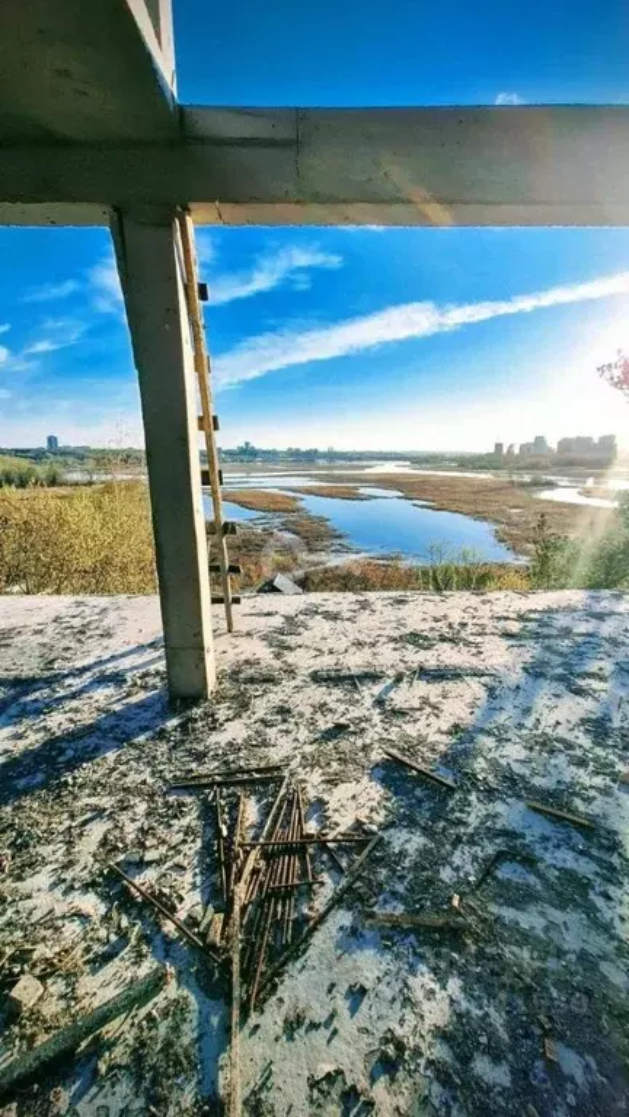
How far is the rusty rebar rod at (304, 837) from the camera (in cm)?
190.0
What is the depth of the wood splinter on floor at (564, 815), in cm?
192.4
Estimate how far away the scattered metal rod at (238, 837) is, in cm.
179.9
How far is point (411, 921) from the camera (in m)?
1.47
